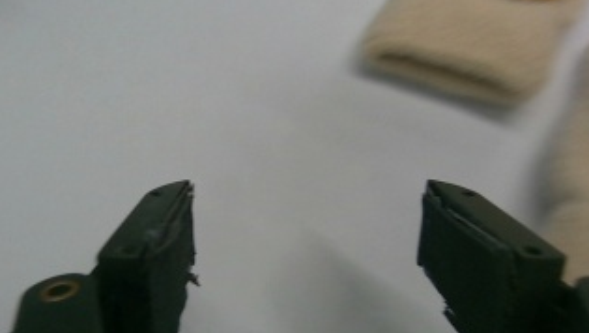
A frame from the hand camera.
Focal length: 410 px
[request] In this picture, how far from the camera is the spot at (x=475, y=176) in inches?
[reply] 6.2 inches
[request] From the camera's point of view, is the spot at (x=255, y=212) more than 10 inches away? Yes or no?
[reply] No
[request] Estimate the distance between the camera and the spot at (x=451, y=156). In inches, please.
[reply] 6.4 inches
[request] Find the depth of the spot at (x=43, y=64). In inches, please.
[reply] 7.7 inches
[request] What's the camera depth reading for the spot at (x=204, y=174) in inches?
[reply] 6.2 inches
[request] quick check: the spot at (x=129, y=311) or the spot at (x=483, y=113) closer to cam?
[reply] The spot at (x=129, y=311)
